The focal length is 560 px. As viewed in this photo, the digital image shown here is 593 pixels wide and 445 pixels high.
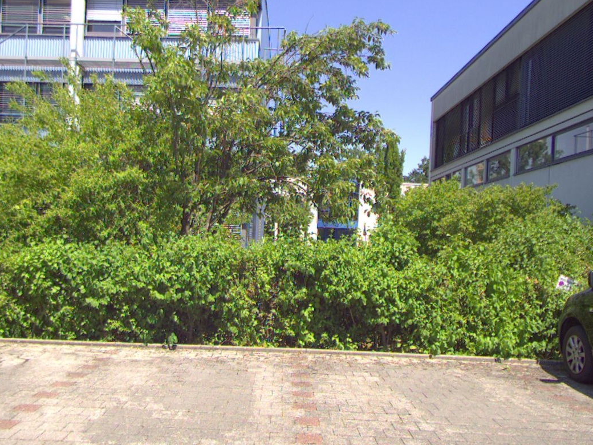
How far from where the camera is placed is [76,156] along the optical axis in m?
8.74

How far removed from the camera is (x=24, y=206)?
832 centimetres

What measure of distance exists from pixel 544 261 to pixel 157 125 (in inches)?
246

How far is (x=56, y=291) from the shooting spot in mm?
7687

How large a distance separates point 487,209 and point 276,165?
6981 mm

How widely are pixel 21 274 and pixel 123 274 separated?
1478 millimetres

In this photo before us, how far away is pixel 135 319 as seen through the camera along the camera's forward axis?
7.64 meters

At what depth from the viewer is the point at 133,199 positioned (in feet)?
31.8

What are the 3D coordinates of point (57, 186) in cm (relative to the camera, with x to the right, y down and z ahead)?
(-357, -53, 812)

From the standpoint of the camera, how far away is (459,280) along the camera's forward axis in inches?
315

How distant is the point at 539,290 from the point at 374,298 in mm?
2347

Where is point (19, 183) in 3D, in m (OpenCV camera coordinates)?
(-4.47, -0.61, 8.69)

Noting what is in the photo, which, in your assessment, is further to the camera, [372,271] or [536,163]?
[536,163]

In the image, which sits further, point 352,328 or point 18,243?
point 18,243

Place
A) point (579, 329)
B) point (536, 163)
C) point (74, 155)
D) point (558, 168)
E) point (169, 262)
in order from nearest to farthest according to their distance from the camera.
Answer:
point (579, 329) → point (169, 262) → point (74, 155) → point (558, 168) → point (536, 163)

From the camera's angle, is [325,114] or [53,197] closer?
[53,197]

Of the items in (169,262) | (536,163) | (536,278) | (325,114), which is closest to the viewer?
(169,262)

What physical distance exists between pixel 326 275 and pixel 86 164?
3.84m

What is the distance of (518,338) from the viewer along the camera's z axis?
7633 mm

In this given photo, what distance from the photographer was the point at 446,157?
94.6 feet

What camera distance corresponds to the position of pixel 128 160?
30.2 ft

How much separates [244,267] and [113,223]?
2130 mm

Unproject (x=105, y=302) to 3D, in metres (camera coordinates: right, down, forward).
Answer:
(-2.70, 1.08, 7.69)
